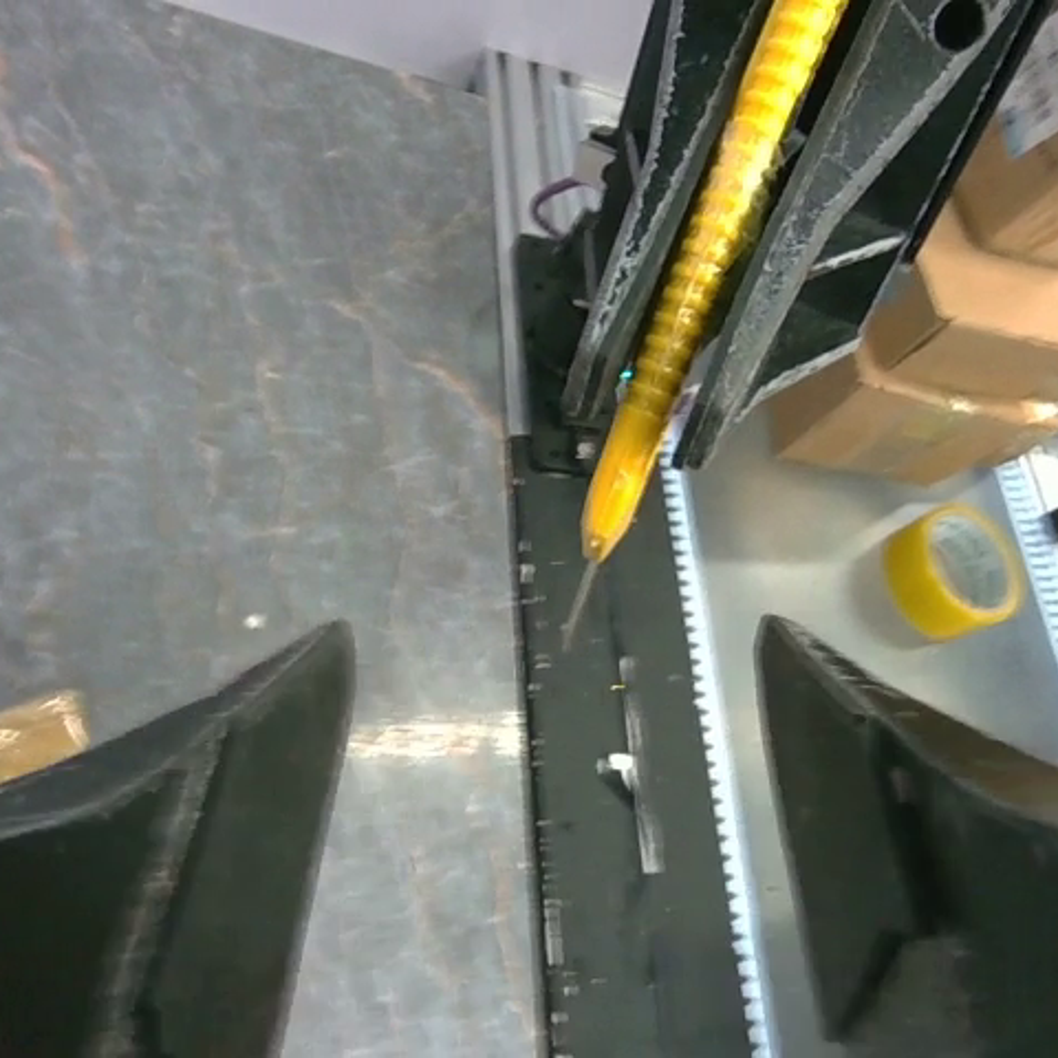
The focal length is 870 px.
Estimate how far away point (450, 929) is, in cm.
43.7
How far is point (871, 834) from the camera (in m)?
0.10
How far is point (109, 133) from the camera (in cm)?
55.1
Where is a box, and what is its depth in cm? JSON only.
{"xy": [981, 325], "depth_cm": 55.0}
